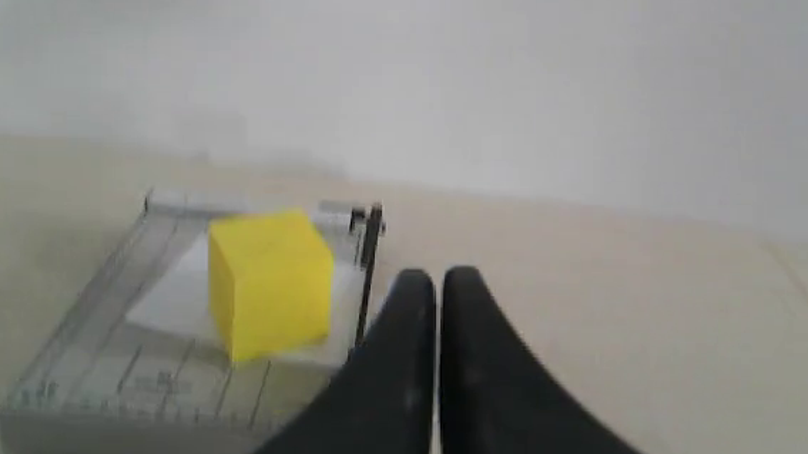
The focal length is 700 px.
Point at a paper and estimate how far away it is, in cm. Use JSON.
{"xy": [170, 308], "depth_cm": 46.7}
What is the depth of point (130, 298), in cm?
47.3
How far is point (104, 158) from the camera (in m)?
0.714
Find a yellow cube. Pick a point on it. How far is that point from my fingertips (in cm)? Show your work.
Where the fingertips would meet: at (439, 315), depth ~ 12.0 cm
Yellow cube: at (271, 262), depth ~ 41.9 cm
Ahead = object depth - fingertip depth = 41.9 - 12.0 = 29.9 cm
Right of the fingertips ~ -10.2 cm
Down from the fingertips ~ 4.8 cm
Distance = sqrt(ahead**2 + right**2 + down**2) = sqrt(29.9**2 + (-10.2)**2 + 4.8**2) = 32.0 cm
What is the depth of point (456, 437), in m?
0.087
